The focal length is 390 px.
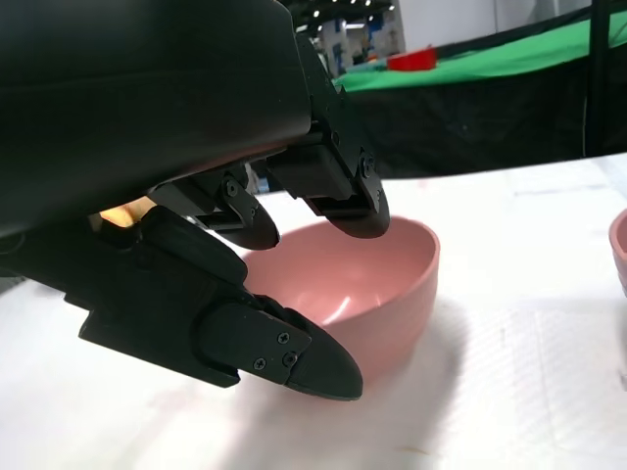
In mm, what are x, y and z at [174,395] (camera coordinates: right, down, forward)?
(-85, 95, 228)

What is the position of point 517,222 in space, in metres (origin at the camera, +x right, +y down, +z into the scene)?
(0.164, -0.010, 0.319)

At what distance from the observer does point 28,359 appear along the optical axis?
0.32m

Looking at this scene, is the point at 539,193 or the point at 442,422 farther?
the point at 539,193

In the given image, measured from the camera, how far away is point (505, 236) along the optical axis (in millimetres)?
304

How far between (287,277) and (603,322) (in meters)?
0.18

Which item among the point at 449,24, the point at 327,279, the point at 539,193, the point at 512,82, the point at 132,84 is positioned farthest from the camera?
the point at 449,24

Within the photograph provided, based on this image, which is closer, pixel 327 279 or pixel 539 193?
pixel 327 279

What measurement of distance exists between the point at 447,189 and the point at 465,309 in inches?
9.14

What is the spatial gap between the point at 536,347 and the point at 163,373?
0.726ft

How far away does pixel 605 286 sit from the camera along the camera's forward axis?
0.719ft

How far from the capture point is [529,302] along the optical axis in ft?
0.74

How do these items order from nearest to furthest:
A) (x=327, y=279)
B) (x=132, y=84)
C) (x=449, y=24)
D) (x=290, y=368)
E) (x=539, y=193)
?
(x=132, y=84) → (x=290, y=368) → (x=327, y=279) → (x=539, y=193) → (x=449, y=24)

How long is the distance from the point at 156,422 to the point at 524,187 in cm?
37.4

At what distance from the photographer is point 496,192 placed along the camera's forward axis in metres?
0.39

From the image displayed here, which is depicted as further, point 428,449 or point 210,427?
point 210,427

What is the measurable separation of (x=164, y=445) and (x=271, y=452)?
62 millimetres

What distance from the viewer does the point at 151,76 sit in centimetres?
6.2

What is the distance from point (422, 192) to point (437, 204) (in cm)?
5.1

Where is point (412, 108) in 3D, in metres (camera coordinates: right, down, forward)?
(0.208, -0.281, 0.855)

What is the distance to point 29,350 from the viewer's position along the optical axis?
334 millimetres

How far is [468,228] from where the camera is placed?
0.33m

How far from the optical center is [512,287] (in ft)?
0.80
